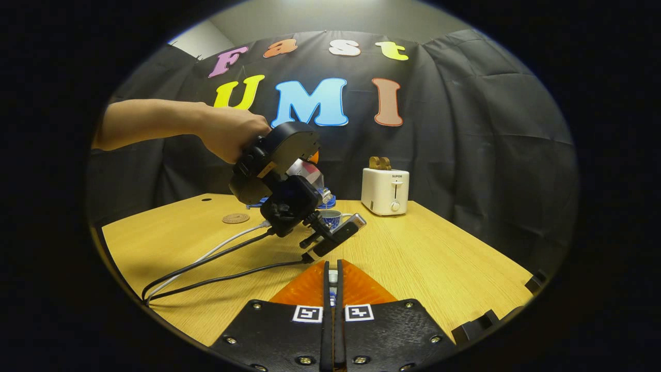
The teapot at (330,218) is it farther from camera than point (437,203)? No
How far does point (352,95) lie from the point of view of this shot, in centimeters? 65.8 cm
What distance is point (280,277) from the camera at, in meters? 0.221 m
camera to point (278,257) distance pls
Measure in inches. 11.2 in
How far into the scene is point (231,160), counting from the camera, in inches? 7.0 in
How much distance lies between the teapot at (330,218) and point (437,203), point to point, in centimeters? 62.7 cm
